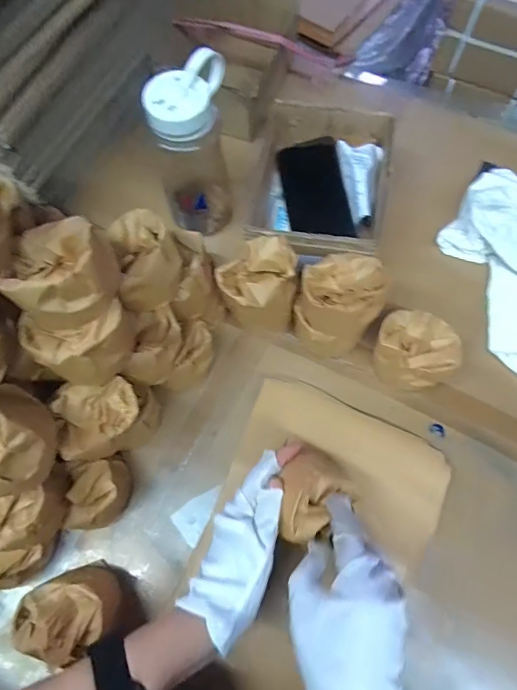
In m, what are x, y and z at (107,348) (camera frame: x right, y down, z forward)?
(-0.128, 0.003, 0.376)

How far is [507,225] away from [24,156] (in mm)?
568

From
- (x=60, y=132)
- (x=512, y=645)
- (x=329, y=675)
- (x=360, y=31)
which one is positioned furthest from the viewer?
(x=360, y=31)

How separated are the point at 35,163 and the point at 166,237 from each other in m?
0.228

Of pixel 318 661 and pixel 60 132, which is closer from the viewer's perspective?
pixel 318 661

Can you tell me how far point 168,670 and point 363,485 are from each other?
23.7cm

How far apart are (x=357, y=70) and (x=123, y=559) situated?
5.131 ft

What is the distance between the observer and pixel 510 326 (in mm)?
523

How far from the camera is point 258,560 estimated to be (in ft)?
1.120

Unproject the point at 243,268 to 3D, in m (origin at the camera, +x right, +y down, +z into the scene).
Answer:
(-0.016, -0.080, 0.464)

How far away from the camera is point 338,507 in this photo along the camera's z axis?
1.203 ft

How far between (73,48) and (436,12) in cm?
177.0

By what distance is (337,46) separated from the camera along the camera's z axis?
1.444 m

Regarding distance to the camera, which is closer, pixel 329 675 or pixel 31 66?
pixel 329 675

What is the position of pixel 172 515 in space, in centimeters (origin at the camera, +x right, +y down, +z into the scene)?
(-9.2, 18.3, 47.6)

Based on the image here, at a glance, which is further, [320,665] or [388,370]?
[388,370]

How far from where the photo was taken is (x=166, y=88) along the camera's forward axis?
435mm

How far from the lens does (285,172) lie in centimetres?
82.4

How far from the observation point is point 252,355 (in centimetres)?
52.8

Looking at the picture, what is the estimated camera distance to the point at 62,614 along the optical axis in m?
0.395

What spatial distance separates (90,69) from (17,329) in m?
0.343

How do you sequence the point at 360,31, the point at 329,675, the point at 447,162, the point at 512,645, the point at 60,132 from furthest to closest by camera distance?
the point at 360,31 > the point at 447,162 > the point at 60,132 > the point at 512,645 > the point at 329,675

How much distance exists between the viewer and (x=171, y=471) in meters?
0.490
